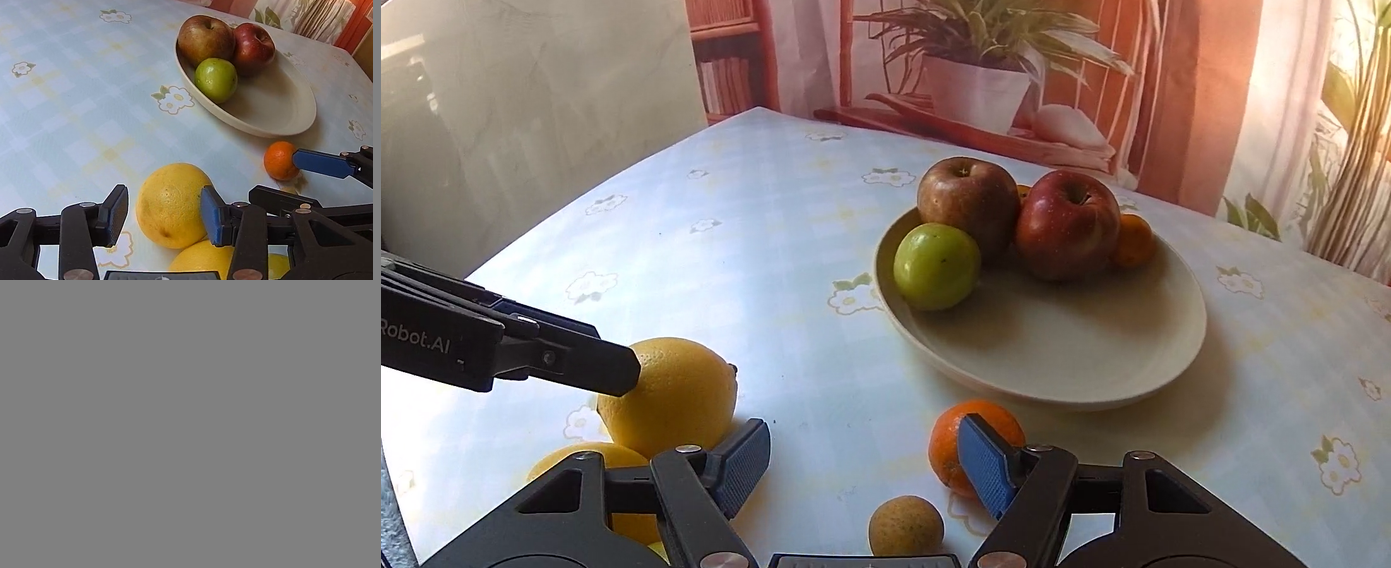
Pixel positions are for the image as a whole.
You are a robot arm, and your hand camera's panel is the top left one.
the green apple @ column 215, row 79 width (real): 47 mm.
the pale flowered cloth @ column 15, row 64 depth value: 269 mm.
